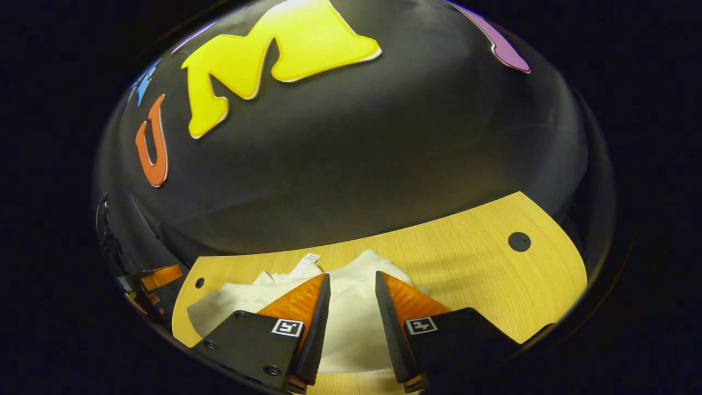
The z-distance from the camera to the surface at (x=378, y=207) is 0.321 metres.
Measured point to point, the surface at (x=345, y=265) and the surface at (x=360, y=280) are 0.060 metres apart.
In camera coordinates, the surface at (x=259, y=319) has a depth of 0.061 metres.
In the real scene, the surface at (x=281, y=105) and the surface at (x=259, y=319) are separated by 0.269 metres, point to point.
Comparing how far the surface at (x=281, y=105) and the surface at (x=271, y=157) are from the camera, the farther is the surface at (x=271, y=157).
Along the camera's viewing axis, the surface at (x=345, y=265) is 0.317 metres out.
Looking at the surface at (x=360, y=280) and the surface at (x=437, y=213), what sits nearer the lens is the surface at (x=360, y=280).
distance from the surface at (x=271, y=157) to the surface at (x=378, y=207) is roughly 0.212 metres
